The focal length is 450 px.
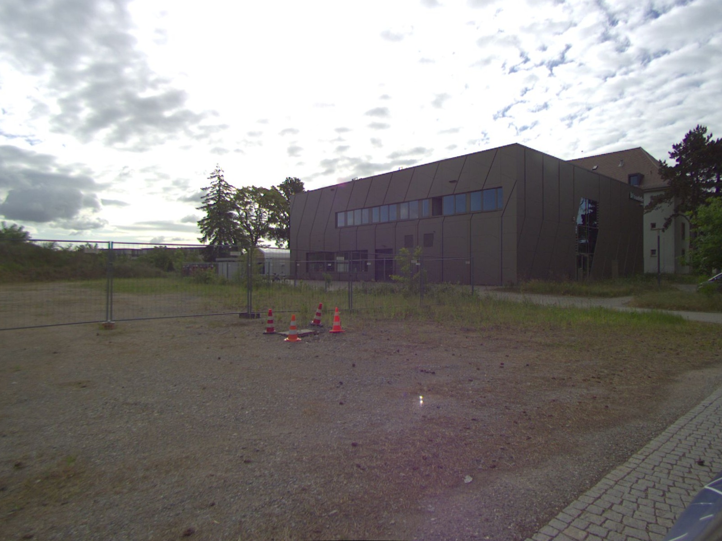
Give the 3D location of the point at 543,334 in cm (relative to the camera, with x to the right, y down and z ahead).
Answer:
(417, 141, 1026)

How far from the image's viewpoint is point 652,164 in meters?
63.1

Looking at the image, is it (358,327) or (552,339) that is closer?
(552,339)

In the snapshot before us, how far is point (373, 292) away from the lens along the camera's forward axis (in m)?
20.5

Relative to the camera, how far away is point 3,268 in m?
46.7

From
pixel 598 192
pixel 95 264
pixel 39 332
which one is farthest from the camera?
pixel 95 264

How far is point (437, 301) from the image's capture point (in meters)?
18.2

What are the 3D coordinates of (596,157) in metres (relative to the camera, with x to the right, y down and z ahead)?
(37.74, -17.43, 71.87)

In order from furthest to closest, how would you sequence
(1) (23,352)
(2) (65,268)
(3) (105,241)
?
(2) (65,268) > (3) (105,241) > (1) (23,352)

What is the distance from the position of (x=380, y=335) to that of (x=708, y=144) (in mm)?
58035

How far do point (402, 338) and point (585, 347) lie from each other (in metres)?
3.53

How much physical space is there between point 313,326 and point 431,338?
2791 mm

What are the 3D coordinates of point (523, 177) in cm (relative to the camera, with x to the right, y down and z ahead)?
(1166, -644, 3218)

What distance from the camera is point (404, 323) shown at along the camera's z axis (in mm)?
11889

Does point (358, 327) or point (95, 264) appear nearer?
point (358, 327)

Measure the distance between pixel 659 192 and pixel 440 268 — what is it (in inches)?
1491

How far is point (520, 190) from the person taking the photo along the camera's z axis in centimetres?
3196

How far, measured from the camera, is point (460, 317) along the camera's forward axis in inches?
538

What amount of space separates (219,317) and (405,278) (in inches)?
442

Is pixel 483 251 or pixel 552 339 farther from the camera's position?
pixel 483 251

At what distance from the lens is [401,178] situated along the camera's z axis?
40053 millimetres

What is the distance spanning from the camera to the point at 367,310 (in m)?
14.8

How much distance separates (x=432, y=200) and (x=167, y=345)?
104 ft
